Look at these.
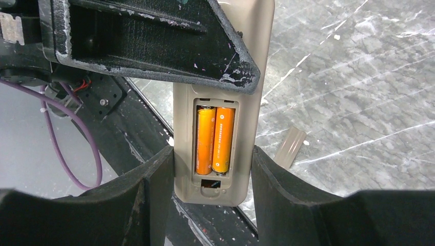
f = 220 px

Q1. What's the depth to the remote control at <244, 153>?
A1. ~13.0 centimetres

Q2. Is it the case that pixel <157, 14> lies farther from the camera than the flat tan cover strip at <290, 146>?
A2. no

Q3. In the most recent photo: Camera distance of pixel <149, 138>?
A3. ~35.8 centimetres

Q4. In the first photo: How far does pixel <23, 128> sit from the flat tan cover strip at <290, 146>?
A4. ~49.1 centimetres

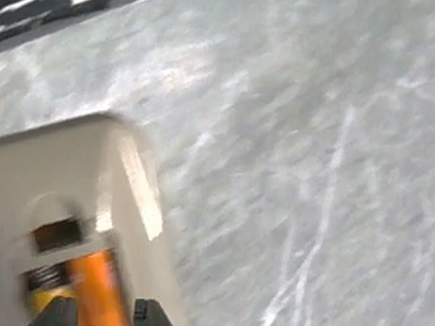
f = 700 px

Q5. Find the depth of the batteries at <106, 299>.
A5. ~15.4 centimetres

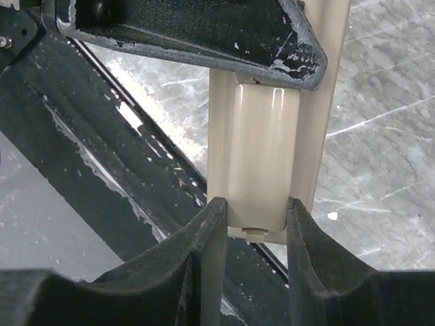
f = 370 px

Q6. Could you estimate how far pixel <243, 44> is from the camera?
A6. ~12.1 centimetres

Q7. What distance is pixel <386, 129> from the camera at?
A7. ~34.1 centimetres

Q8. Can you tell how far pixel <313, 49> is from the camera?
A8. ~11.7 centimetres

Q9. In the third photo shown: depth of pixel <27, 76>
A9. ~40.5 centimetres

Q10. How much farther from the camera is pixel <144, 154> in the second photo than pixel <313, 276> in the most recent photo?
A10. 8.5 centimetres

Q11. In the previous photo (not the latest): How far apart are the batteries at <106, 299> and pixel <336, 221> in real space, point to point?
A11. ~38.8 centimetres

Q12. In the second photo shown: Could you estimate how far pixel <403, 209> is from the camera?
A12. ~56.3 centimetres

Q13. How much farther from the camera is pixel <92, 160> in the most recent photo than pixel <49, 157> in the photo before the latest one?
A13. 25.7 centimetres

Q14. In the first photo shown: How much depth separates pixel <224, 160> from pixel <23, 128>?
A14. ~29.7 centimetres

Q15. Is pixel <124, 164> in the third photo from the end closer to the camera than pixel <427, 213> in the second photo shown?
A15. yes

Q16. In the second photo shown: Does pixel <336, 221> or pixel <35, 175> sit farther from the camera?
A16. pixel <336, 221>

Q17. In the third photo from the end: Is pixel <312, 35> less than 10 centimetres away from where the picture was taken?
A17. no

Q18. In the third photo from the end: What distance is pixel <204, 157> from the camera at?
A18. ~12.8 centimetres

